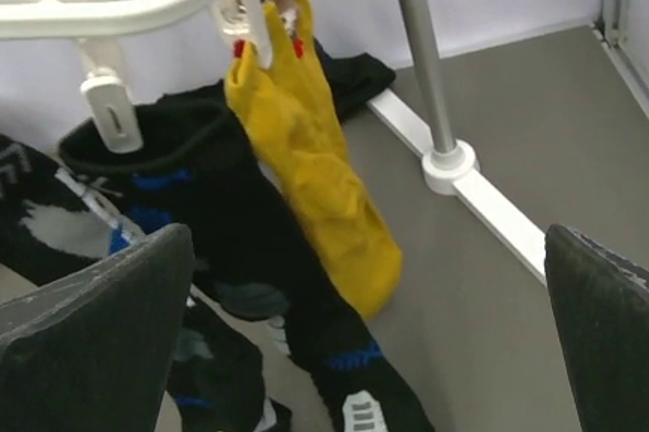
Left/right direction to push the yellow sock near 347,233 to the black sock near 195,175: left.
For horizontal centring in the image, the white clip near 105,91 has to move to the right.
Vertical direction of the white clip near 105,91 from the black sock near 195,175 in the frame: up
The depth of the black sock near 195,175 relative to the yellow sock near 347,233, from the camera's perspective: closer.
